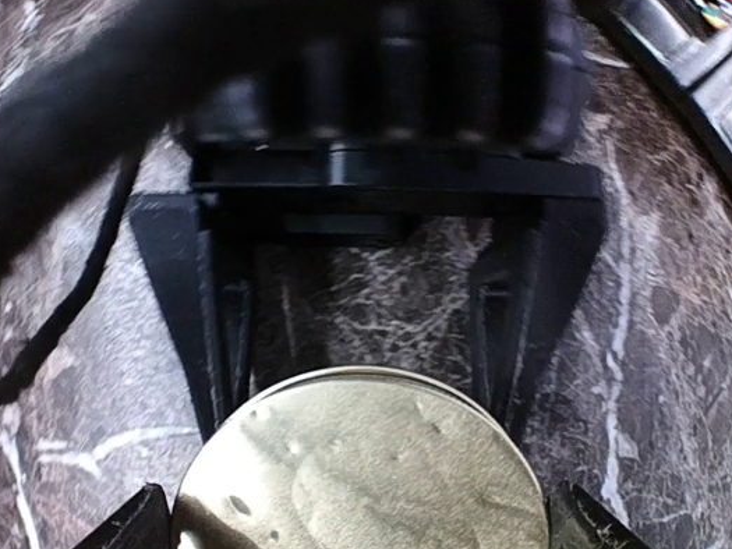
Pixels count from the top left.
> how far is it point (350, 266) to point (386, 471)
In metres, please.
About 0.091 m, straight-line.
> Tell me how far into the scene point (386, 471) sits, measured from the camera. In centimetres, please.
Looks like 8.9 cm.
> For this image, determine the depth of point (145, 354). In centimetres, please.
16.0 cm or so.
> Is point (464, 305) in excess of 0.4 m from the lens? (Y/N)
N
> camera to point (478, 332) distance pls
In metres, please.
That's 0.152 m.
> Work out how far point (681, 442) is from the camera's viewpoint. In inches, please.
I'd say 6.2 in.
